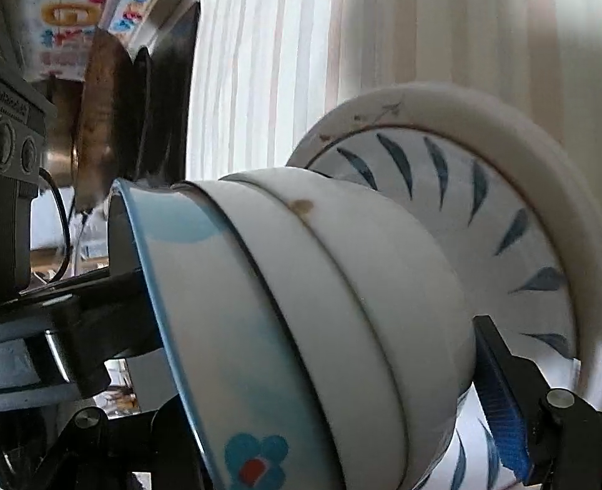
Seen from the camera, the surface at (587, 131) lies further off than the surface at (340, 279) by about 48 mm.
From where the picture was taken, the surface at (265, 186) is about 95 mm away.
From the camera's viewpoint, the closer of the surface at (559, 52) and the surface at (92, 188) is the surface at (559, 52).
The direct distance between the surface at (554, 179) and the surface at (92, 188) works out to 564 mm.
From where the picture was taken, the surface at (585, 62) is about 121 mm away.
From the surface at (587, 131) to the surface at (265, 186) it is 139 mm.
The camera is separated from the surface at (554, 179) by 114 mm.
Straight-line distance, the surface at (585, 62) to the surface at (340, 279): 150 mm.
